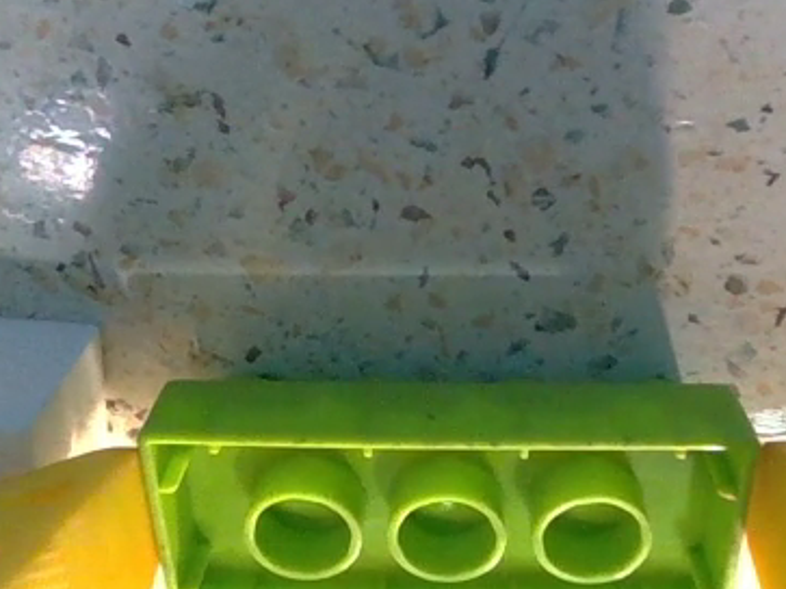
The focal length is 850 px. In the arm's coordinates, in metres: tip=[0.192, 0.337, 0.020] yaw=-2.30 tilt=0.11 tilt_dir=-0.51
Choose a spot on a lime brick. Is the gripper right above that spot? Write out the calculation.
Lime brick: at (449, 512)
Where the gripper would land: (451, 488)
Gap right in the image ≈ 0.000 m
Gap up in the image ≈ -0.005 m
Image right, in the arm's axes = (cos(yaw), sin(yaw)) = (cos(-2.30), sin(-2.30)) = (-0.666, -0.746)
Image up, in the arm's axes = (-sin(yaw), cos(yaw)) = (0.746, -0.666)
Move = gap right × image right + gap up × image up = 0.000 × (-0.666, -0.746) + (-0.005) × (0.746, -0.666) = (-0.004, 0.003) m
Target = tip + move = (0.192, 0.337) + (-0.004, 0.003) = (0.188, 0.340) m
Length of the move = √((-0.004)² + 0.003²) = 0.005 m
Lined up (within 0.02 m)? 0.005 < 0.02, so yes
